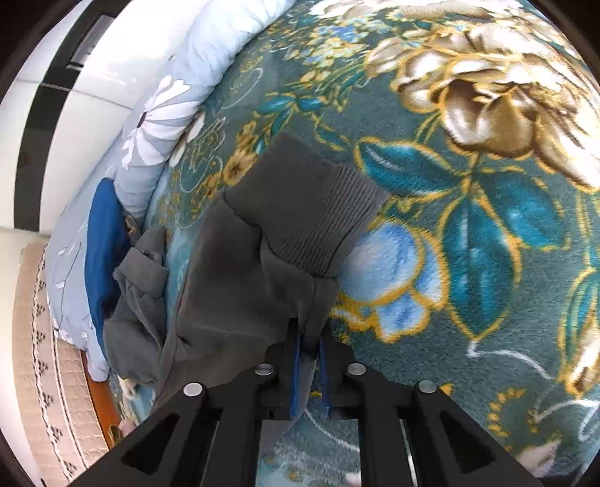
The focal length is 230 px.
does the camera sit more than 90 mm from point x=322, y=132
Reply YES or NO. YES
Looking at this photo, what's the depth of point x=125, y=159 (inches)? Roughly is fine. ~11 in
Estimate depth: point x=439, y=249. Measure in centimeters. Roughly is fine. ~9 cm
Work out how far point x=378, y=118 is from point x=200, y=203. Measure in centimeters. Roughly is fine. ~19 cm
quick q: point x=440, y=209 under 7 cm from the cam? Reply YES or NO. NO
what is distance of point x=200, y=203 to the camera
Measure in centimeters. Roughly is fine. ~22 cm
